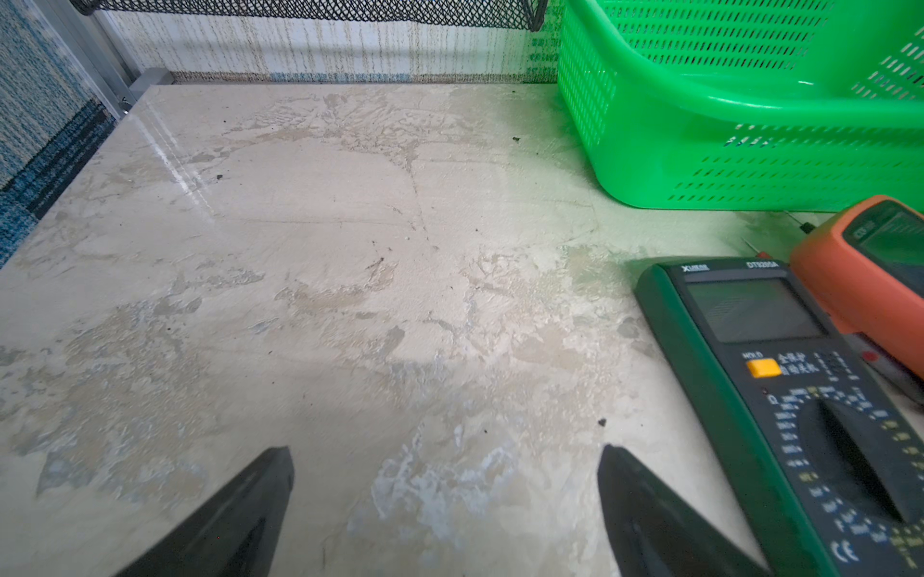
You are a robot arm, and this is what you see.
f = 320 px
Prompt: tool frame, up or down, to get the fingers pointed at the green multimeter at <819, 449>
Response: Down.

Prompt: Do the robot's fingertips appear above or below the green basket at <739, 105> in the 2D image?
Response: Below.

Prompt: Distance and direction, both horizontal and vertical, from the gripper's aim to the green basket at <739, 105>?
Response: 136 mm to the right / 88 mm up.

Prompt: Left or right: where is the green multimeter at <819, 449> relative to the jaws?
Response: Right.

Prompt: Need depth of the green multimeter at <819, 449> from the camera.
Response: 133 mm.

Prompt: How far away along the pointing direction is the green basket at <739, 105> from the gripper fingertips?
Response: 106 mm.

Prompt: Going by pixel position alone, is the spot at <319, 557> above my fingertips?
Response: No.

